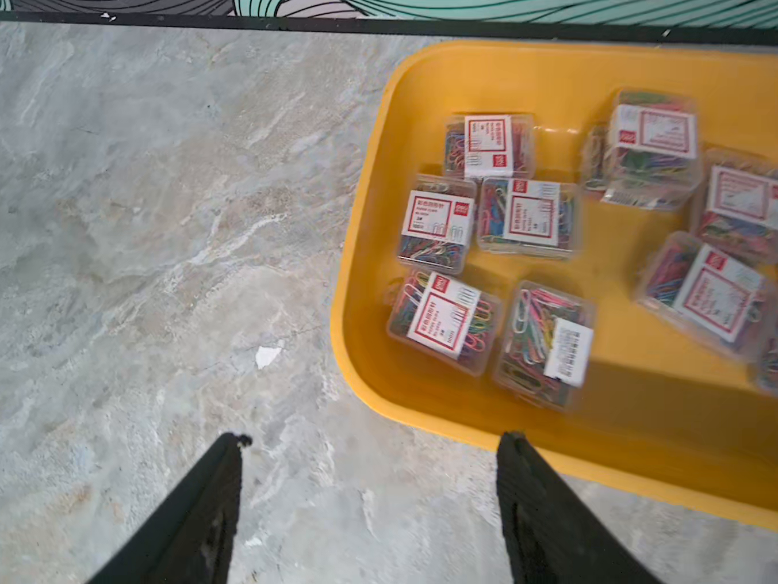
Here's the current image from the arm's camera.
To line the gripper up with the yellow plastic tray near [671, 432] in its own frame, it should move 19.8 cm right and 12.9 cm down.
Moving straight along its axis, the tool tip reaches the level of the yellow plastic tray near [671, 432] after 10.9 cm.
